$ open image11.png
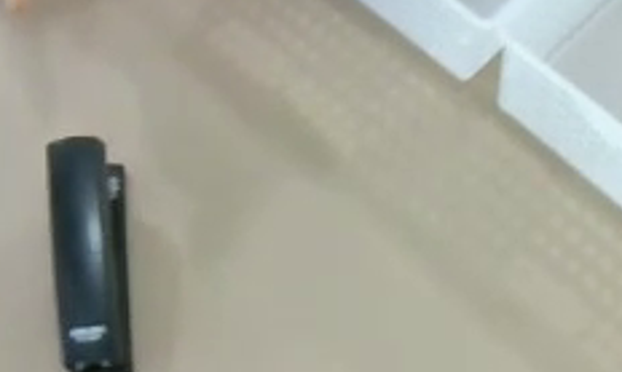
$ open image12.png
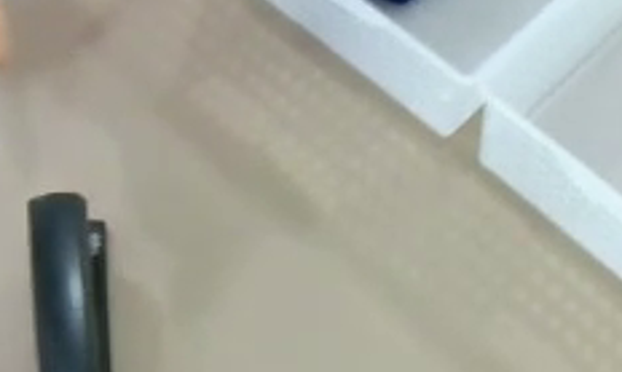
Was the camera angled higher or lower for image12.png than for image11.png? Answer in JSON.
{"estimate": "higher"}
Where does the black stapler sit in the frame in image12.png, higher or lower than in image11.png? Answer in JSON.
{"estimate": "lower"}
